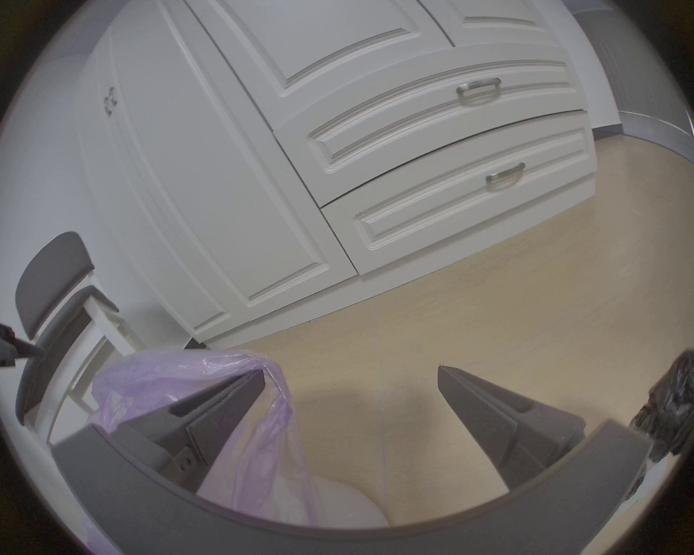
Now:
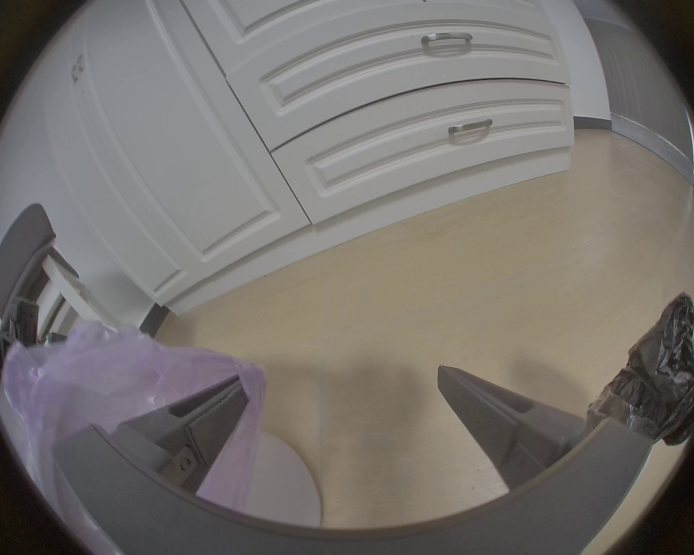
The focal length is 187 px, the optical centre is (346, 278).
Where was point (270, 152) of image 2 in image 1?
[319, 208]
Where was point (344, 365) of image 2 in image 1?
[405, 418]
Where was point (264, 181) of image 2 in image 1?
[314, 235]
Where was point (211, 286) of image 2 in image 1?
[254, 329]
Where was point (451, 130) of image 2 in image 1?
[488, 179]
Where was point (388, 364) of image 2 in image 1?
[448, 416]
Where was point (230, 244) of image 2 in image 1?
[277, 291]
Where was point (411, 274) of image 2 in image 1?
[462, 326]
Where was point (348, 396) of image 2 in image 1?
[410, 446]
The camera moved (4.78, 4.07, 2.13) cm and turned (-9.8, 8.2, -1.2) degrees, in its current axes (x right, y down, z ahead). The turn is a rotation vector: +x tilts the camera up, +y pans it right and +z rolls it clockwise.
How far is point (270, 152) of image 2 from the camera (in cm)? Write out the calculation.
Same point in image 1: (319, 208)
Lens distortion: too large to triangulate
Estimated depth ≈ 30.8 cm
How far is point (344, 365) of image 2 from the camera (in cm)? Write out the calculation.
Same point in image 1: (405, 418)
Lens distortion: too large to triangulate
Estimated depth ≈ 24.3 cm
